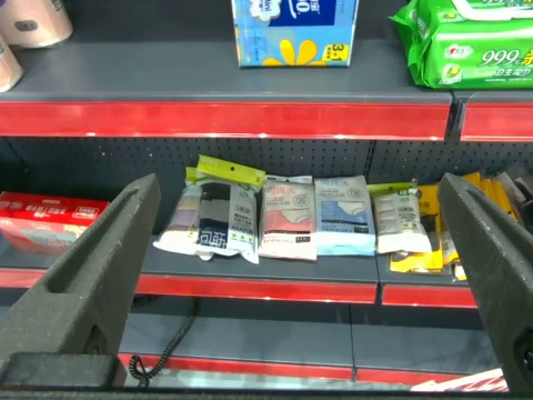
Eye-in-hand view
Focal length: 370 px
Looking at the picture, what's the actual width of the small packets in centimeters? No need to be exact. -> approximately 11 centimeters
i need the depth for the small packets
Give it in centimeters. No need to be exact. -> approximately 78 centimeters
